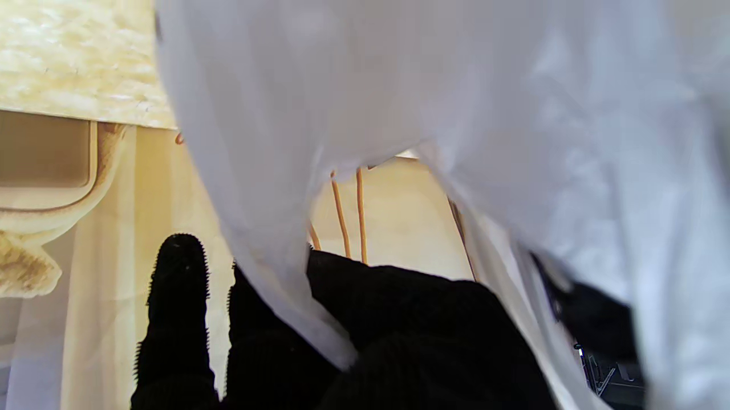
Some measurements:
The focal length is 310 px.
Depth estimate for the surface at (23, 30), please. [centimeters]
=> 23.6 cm
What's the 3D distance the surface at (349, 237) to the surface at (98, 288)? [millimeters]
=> 359 mm
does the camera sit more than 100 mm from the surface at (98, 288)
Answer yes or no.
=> yes
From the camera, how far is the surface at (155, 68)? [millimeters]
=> 303 mm
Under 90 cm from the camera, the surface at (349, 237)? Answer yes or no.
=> yes
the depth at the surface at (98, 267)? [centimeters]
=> 30.8 cm
